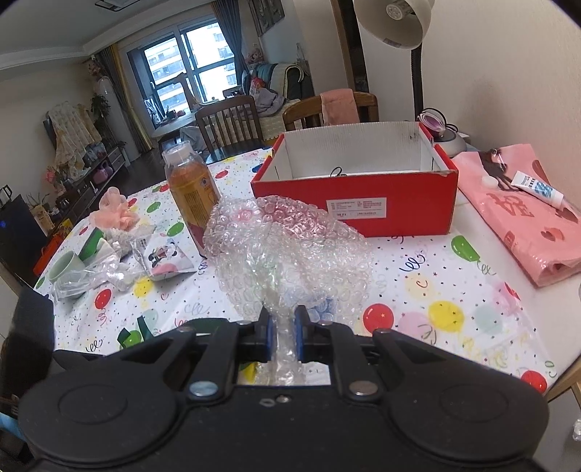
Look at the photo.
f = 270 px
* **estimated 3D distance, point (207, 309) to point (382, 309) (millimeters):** 227
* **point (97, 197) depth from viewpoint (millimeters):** 3083
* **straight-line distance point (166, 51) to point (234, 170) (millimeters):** 4766
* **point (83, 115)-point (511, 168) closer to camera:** point (511, 168)
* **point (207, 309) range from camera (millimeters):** 355
